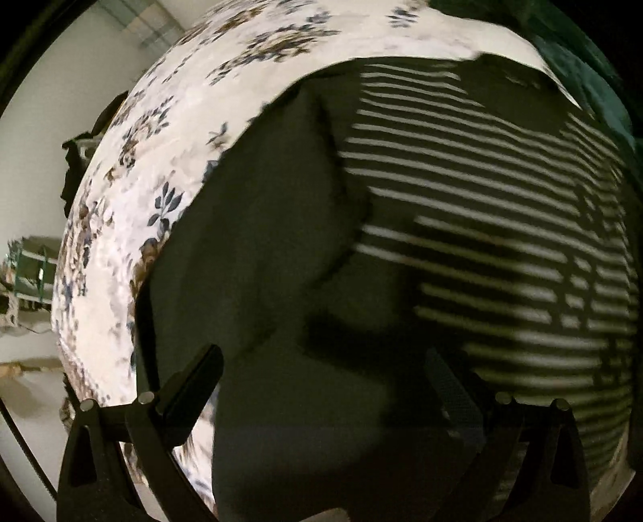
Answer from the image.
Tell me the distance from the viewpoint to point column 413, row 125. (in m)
Its depth is about 0.21 m.
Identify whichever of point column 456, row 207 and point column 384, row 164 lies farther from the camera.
It would be point column 384, row 164.
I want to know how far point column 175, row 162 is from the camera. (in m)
Depth: 0.34 m.
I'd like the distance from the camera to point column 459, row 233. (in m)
It's about 0.17 m away.
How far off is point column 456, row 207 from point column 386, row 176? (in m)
I'd say 0.07 m.
